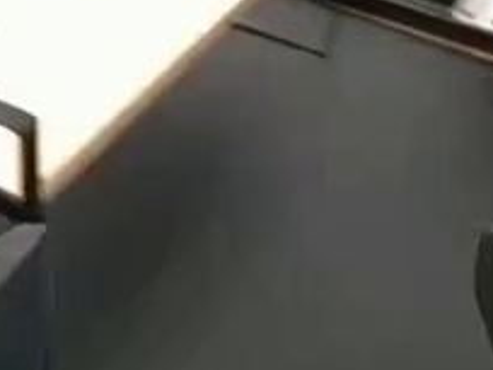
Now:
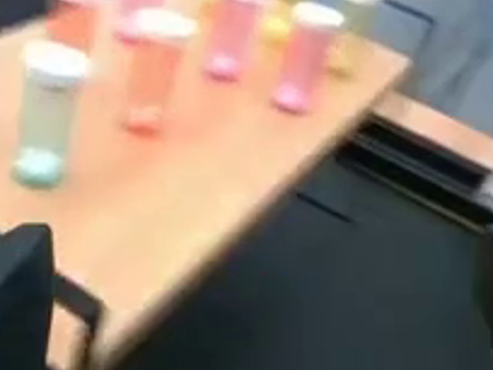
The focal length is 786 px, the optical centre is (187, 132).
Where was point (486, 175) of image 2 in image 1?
out of view
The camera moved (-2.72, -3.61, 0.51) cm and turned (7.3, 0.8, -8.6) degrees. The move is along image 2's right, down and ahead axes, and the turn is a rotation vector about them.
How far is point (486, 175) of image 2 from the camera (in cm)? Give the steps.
Same point in image 1: out of view, so can't triangulate
Depth by eye ≈ 72.7 cm
